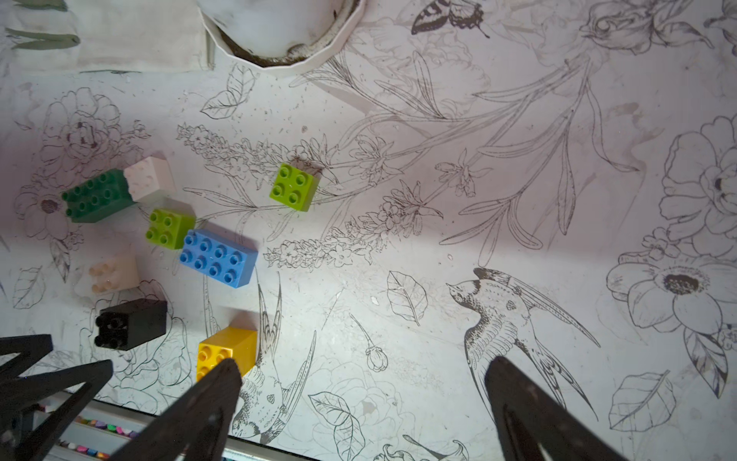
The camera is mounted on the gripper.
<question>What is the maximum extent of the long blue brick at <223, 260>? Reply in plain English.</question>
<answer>Around 6.7 centimeters, longest side.</answer>
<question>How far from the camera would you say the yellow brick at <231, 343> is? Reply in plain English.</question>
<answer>Around 22.4 centimeters.</answer>
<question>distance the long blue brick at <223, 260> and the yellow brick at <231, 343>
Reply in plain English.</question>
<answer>It's about 6.8 centimeters.</answer>
